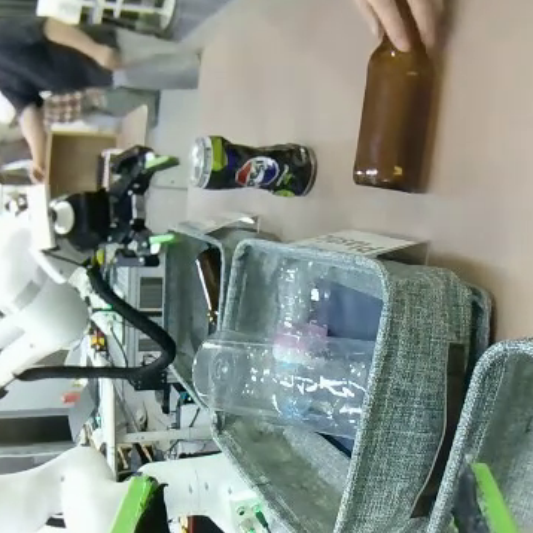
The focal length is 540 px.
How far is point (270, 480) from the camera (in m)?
0.491
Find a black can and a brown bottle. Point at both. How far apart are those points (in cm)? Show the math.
Black can: at (283, 170), depth ≈ 56.9 cm
Brown bottle: at (395, 115), depth ≈ 40.1 cm
Difference in the image plane ≈ 9.2 cm
Depth difference = 56.9 - 40.1 = 16.8 cm
Total distance = √(difference in the image plane² + depth difference²) = √(9.2² + 16.8²) = 19.2 cm
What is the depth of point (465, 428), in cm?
28.4
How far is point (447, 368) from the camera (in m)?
0.349
